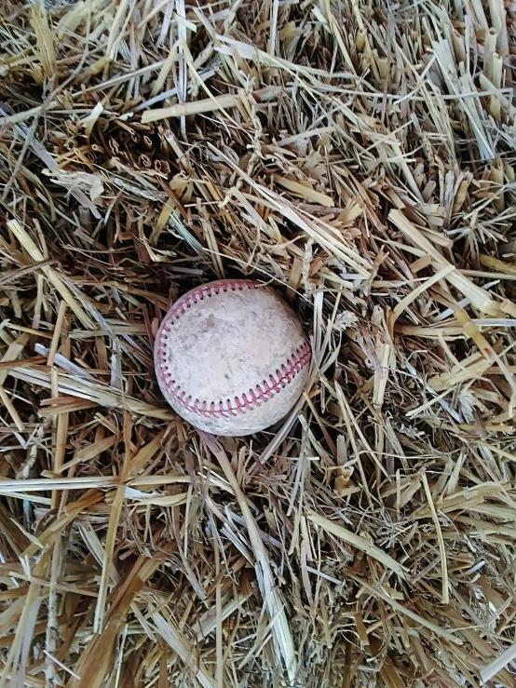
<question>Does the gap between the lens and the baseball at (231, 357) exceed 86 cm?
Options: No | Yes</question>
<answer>No</answer>
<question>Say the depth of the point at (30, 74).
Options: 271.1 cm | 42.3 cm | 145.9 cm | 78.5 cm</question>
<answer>42.3 cm</answer>
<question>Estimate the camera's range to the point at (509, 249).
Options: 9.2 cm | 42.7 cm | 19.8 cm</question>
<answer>42.7 cm</answer>
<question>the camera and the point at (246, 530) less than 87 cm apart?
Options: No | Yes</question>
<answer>Yes</answer>
